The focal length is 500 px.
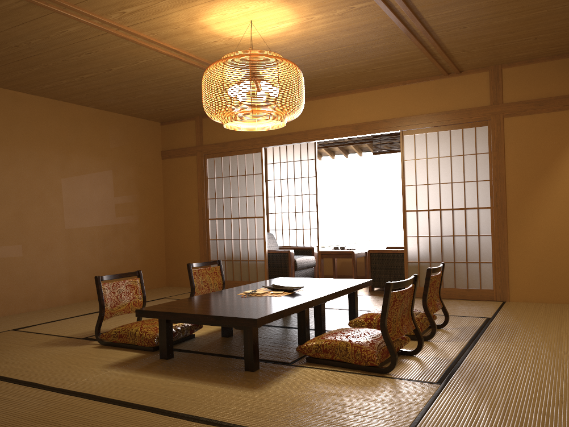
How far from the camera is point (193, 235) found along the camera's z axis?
7.40 m

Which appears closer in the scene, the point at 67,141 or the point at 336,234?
the point at 67,141

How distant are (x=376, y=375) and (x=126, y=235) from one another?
4972 mm

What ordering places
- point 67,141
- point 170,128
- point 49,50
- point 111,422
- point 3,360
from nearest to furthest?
1. point 111,422
2. point 3,360
3. point 49,50
4. point 67,141
5. point 170,128

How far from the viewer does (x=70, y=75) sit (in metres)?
5.21

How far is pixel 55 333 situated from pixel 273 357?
224 centimetres

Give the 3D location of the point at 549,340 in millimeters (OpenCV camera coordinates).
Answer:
(1912, 918, 3615)

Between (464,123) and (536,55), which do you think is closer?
(536,55)

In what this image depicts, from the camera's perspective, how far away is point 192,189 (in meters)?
7.41

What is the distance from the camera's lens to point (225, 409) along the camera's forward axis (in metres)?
2.48

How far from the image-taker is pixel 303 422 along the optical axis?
2288mm

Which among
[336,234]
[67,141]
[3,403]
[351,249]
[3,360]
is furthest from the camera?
[336,234]

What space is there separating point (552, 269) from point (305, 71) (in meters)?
3.26

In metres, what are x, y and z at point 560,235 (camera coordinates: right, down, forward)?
(2.78, 0.22, 5.07)

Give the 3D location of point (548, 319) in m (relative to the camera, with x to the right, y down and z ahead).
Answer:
(2.29, 0.92, 4.35)

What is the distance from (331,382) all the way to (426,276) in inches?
50.5

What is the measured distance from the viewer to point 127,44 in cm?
437

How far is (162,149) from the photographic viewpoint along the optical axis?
25.3 ft

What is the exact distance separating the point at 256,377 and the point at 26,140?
4.35m

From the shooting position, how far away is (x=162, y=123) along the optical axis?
769cm

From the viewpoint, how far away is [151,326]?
3852 mm

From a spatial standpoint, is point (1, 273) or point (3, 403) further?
point (1, 273)

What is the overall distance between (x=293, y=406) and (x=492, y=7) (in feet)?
10.7
